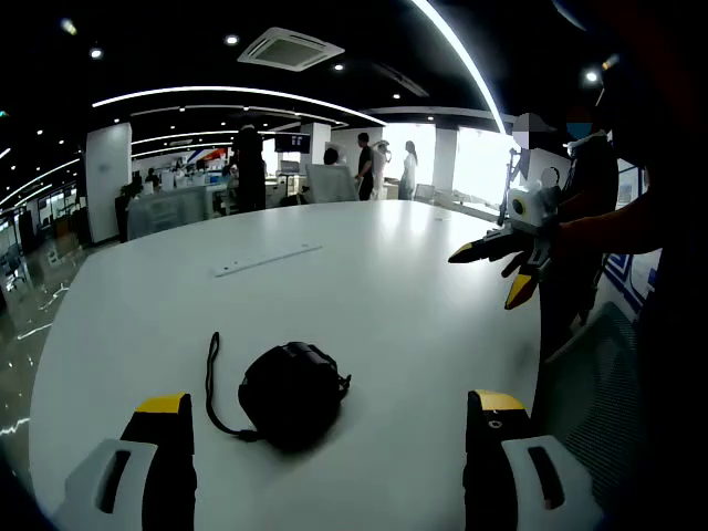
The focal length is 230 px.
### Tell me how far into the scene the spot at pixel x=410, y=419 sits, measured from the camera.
From the lens, the spot at pixel x=410, y=419 is about 20.1 cm away.

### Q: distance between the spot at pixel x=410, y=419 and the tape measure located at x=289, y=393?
A string stretched from the spot at pixel x=410, y=419 to the tape measure located at x=289, y=393 would measure 13.3 cm.

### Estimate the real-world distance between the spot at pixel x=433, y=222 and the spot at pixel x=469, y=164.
The distance separating the spot at pixel x=433, y=222 and the spot at pixel x=469, y=164 is roughly 462.8 cm.

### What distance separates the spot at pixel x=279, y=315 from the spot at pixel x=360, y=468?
The vector from the spot at pixel x=279, y=315 to the spot at pixel x=360, y=468 has a length of 24.6 cm.

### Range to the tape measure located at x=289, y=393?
From the viewpoint of this photo, the tape measure located at x=289, y=393 is 15.3 cm away.

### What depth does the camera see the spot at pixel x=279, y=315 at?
The z-distance from the camera to the spot at pixel x=279, y=315 is 34.6 cm.

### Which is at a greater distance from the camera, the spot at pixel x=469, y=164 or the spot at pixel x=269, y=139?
Given the spot at pixel x=469, y=164 and the spot at pixel x=269, y=139, the farther one from the lens is the spot at pixel x=269, y=139.

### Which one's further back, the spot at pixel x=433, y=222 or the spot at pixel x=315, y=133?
From the camera's viewpoint, the farther of the spot at pixel x=433, y=222 and the spot at pixel x=315, y=133 is the spot at pixel x=315, y=133.

